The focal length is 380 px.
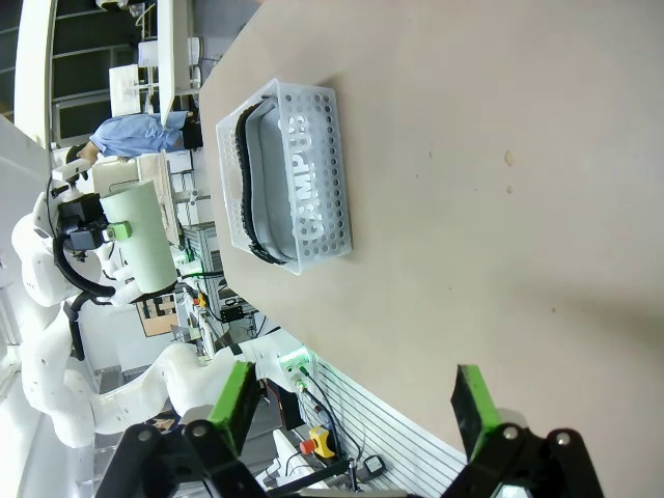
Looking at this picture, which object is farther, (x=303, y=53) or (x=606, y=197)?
(x=303, y=53)

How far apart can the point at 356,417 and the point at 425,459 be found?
249 millimetres

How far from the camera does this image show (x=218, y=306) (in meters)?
2.319

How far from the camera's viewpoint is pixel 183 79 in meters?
1.461

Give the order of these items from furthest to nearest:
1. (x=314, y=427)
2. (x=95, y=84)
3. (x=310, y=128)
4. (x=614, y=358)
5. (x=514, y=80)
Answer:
(x=95, y=84) > (x=314, y=427) > (x=310, y=128) > (x=514, y=80) > (x=614, y=358)

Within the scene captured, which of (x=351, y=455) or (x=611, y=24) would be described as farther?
(x=351, y=455)

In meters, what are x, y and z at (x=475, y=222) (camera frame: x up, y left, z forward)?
(0.026, -0.110, 0.275)

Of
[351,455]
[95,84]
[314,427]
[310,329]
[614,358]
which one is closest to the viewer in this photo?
[614,358]

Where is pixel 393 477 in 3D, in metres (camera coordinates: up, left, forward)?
(-0.494, -0.136, 0.732)

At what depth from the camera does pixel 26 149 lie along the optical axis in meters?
3.433

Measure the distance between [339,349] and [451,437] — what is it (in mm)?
222

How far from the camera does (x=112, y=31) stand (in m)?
4.355

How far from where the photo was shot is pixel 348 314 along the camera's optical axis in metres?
0.485

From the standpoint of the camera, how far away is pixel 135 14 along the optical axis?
4.320 meters

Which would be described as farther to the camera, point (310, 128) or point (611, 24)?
point (310, 128)

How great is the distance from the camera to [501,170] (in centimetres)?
24.2

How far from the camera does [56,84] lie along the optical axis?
163.38 inches

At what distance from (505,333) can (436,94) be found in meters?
0.197

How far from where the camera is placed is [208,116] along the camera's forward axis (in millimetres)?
931

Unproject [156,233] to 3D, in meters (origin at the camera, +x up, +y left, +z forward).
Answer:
(0.033, 0.260, 0.513)

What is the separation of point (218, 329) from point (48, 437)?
1.964 meters

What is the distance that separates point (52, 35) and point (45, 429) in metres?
5.526

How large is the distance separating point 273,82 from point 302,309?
1.234 feet
